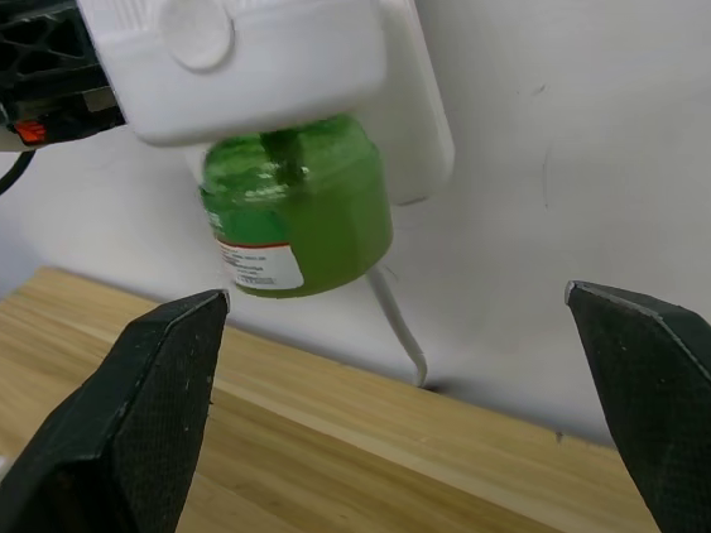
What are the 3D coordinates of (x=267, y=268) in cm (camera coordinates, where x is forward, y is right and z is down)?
(10.8, -1.9, 0.1)

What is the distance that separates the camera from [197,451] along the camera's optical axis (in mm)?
85

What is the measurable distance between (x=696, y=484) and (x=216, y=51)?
9.2 cm

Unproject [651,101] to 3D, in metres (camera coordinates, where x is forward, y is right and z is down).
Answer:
(0.162, 0.099, -0.055)

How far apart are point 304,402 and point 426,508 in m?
0.11

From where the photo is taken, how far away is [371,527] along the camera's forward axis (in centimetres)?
28.3

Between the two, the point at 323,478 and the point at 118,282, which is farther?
the point at 118,282

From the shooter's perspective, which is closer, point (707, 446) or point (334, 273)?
point (707, 446)

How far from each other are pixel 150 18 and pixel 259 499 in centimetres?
30.1

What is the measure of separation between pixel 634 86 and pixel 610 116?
14 mm

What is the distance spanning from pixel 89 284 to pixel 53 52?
1.470 feet

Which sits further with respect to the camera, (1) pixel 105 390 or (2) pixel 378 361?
(2) pixel 378 361

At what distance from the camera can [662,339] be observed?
2.86 inches

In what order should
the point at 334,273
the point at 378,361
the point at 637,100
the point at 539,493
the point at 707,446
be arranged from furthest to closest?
the point at 378,361 > the point at 539,493 > the point at 637,100 > the point at 334,273 > the point at 707,446

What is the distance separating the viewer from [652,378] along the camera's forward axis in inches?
2.95

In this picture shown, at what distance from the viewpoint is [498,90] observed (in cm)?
18.3

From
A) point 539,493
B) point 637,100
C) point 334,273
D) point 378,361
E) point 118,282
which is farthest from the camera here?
point 118,282

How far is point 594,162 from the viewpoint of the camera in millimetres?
188

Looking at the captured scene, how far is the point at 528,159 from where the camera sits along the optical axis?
19.9cm

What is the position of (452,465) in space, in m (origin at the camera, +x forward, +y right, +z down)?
(0.297, 0.058, 0.119)

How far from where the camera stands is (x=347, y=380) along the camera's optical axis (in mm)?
357

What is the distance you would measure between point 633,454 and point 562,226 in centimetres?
15.0

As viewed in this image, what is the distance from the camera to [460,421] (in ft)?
1.03
